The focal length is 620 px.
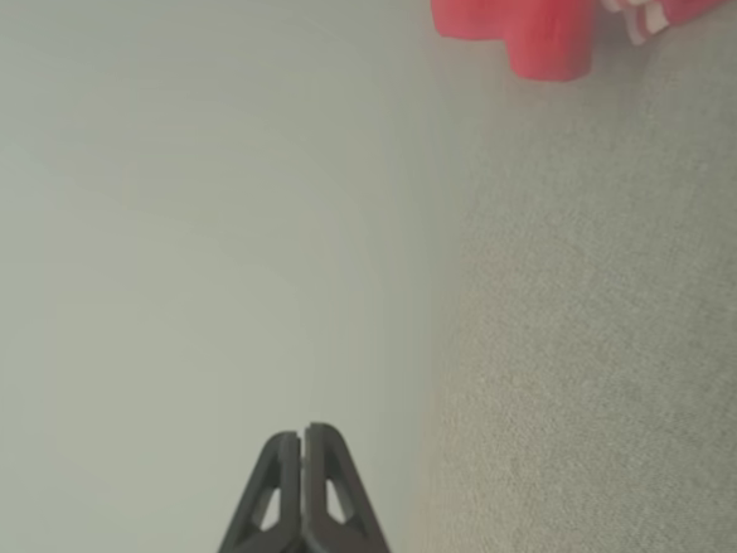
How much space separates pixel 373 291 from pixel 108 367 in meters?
0.346

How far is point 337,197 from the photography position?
0.729m

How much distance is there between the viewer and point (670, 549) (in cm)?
18.1

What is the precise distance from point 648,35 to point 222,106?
535 millimetres

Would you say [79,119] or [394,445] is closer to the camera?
[79,119]

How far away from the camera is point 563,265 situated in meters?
0.256

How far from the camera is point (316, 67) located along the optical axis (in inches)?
26.93

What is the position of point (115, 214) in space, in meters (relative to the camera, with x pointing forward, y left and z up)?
(0.695, 0.284, 0.070)

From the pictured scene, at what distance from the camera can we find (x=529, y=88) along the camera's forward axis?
0.306m

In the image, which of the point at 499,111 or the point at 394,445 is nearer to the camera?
the point at 499,111

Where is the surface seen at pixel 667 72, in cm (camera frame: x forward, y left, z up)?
(20.7, -8.8, 5.9)

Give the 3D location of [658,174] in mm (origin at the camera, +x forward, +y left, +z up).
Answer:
(206, -87, 29)

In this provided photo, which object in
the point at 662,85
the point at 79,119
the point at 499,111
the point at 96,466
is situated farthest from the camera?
the point at 96,466

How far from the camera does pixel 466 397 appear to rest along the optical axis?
0.356m

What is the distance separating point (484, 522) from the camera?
316 millimetres

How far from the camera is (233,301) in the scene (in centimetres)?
74.9

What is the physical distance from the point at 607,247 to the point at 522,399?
85 millimetres

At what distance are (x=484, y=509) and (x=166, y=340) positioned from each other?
0.536 m

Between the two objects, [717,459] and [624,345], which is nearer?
[717,459]

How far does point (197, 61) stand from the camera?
66.2 centimetres

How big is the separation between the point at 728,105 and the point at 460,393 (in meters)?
0.224

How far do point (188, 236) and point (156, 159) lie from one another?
8.8 cm

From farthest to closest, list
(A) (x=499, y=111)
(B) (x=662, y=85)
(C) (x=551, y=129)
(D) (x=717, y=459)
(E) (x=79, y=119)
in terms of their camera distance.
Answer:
1. (E) (x=79, y=119)
2. (A) (x=499, y=111)
3. (C) (x=551, y=129)
4. (B) (x=662, y=85)
5. (D) (x=717, y=459)
